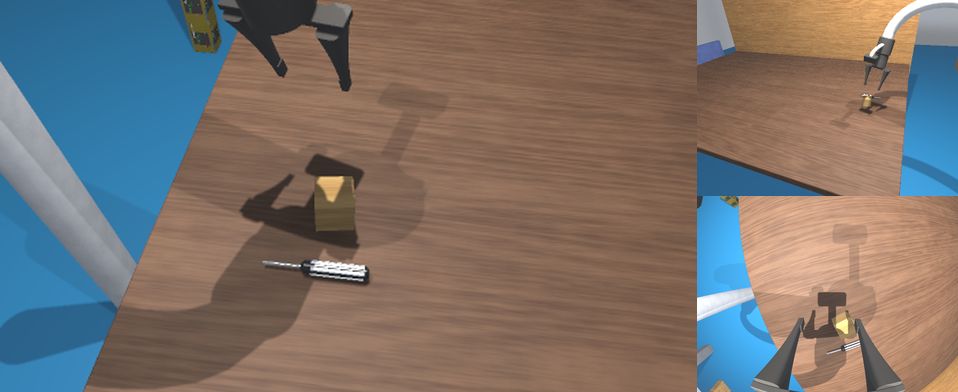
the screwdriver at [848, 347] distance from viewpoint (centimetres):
27.5
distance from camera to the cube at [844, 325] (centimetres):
23.7
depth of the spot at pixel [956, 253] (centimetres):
29.0
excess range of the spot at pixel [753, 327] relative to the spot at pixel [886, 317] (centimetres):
75.7
